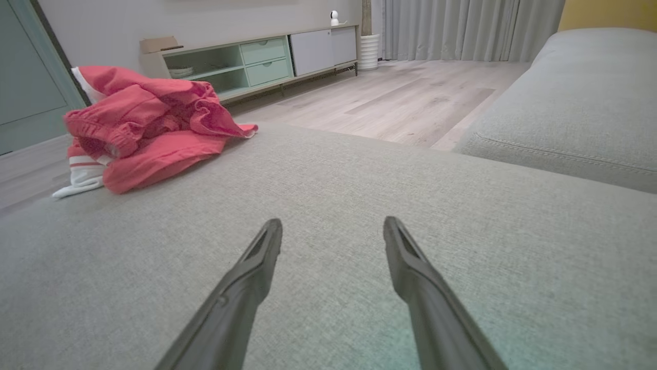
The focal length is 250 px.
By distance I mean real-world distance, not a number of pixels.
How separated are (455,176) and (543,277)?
0.12 meters

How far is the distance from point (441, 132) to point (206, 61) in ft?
5.53

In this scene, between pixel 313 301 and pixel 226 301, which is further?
pixel 313 301

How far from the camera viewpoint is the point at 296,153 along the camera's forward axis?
1.034 ft

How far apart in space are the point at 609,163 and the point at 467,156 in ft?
0.71

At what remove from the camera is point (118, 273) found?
7.04 inches

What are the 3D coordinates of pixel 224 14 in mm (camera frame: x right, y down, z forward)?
(-823, -1507, 1945)

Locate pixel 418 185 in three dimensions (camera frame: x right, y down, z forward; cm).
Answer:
(7.7, -1.7, 21.8)

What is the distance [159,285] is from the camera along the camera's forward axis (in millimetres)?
163

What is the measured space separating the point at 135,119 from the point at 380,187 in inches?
10.85

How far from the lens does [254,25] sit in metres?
2.15

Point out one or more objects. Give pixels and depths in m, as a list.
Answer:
- grey sofa cushion (359, 185): 0.227 m
- cardboard box (156, 43): 1.597 m
- low cabinet (256, 56): 1.899 m
- pale wood floor (390, 103): 1.779 m

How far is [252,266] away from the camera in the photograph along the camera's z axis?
8.1 cm

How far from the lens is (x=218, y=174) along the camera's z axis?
0.937ft

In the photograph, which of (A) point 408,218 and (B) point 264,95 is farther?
(B) point 264,95

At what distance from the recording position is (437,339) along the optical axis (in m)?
0.06

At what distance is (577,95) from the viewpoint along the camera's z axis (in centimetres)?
42.9
